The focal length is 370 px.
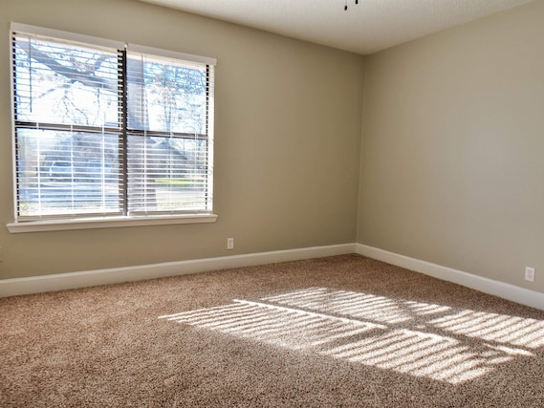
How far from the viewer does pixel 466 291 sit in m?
3.48

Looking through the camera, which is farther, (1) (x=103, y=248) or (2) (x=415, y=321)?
(1) (x=103, y=248)

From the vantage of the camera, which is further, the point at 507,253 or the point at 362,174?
the point at 362,174

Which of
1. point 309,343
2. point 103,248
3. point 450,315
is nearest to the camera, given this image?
point 309,343

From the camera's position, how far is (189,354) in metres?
2.21

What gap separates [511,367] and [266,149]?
2.95 m

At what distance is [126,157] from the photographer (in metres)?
3.45

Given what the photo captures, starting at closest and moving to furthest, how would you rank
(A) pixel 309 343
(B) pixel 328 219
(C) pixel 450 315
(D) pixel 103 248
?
(A) pixel 309 343, (C) pixel 450 315, (D) pixel 103 248, (B) pixel 328 219

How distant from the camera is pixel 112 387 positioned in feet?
6.13

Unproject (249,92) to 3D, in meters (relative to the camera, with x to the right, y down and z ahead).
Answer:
(-0.25, -1.21, 4.00)

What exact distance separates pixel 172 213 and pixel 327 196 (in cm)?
197

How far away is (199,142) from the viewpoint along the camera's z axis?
3.80 m

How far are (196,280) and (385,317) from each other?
5.91 feet

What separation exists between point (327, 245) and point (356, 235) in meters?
0.51

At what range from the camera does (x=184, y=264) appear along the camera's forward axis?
3.79m

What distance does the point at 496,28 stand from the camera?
11.0 ft

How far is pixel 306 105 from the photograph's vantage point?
4387mm

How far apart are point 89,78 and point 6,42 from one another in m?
0.61

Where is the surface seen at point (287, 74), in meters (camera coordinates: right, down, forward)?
(0.18, -1.49, 4.21)

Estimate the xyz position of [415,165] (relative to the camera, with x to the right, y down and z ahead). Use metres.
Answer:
(1.64, -0.44, 4.19)

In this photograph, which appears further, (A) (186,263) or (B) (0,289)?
(A) (186,263)

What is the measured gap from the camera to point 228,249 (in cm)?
406

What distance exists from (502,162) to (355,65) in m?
2.22
